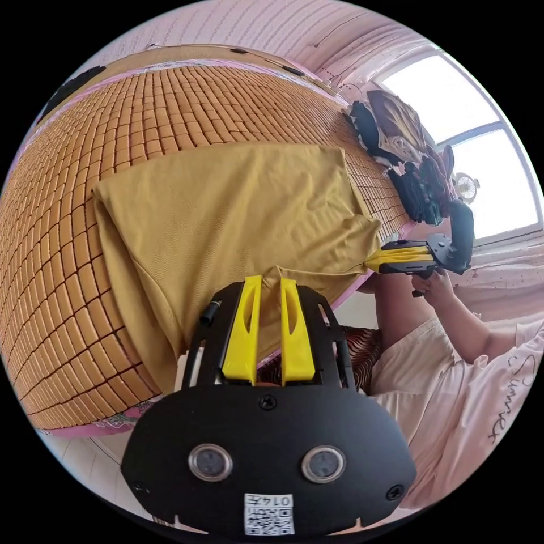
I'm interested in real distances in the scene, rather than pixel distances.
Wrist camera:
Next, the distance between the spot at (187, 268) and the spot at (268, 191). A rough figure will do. 6in
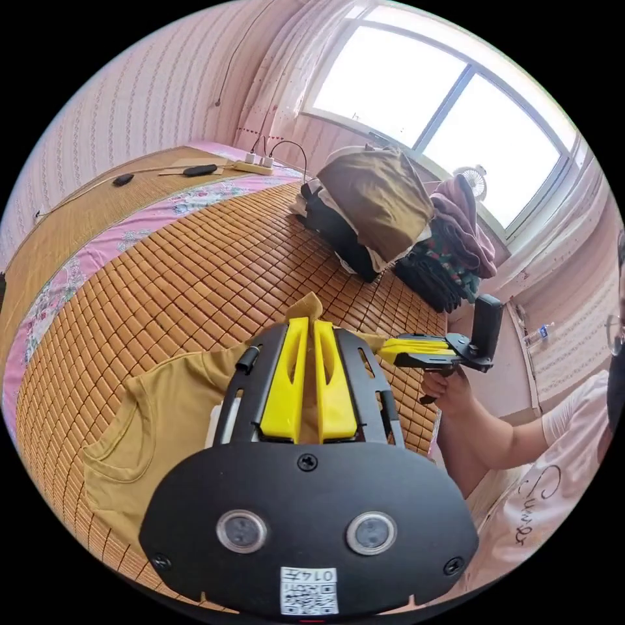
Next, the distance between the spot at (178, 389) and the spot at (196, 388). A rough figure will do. 1in
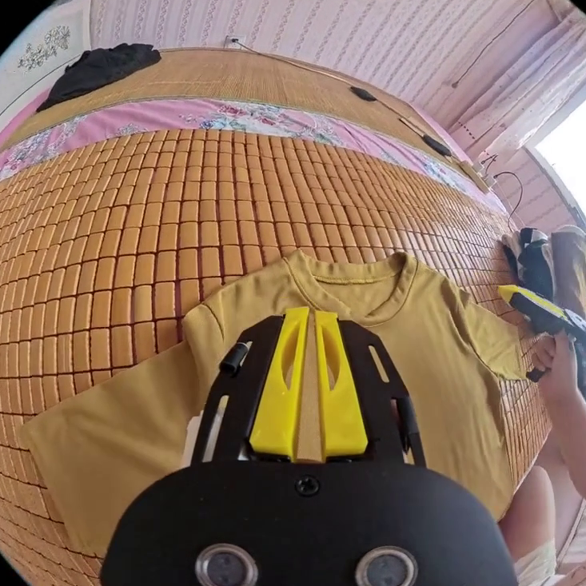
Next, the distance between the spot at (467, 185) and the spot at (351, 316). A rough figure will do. 34in
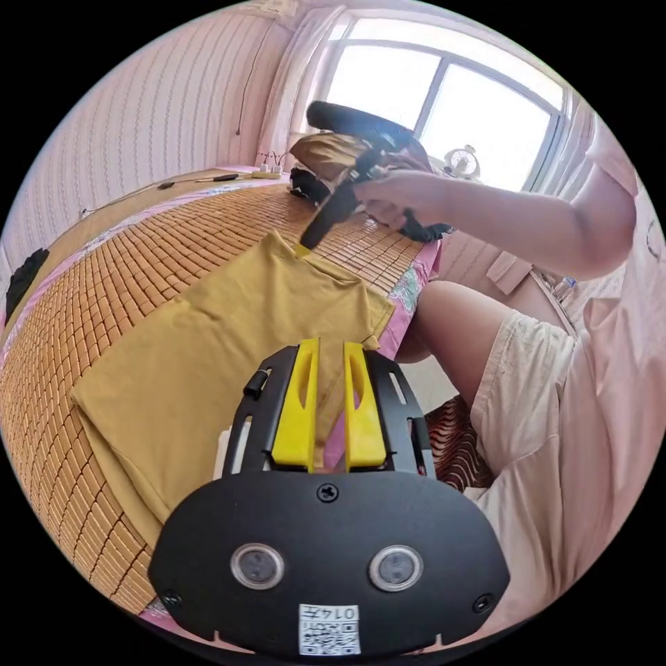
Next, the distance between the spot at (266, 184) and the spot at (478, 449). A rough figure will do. 47in
